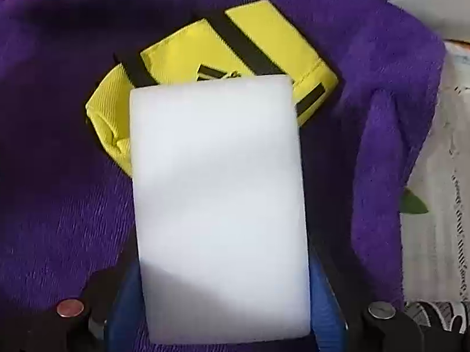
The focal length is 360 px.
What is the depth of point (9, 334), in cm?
6.6
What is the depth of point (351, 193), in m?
0.126
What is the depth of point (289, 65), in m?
0.159
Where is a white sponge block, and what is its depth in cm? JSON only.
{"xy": [216, 166], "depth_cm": 9.8}
